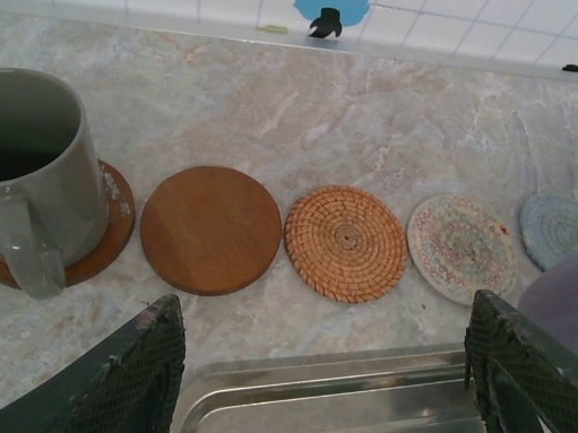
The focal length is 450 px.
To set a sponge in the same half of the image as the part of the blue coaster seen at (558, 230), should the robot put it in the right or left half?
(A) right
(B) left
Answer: (A) right
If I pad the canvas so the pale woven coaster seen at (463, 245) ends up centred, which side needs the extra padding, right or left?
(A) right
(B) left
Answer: (A) right
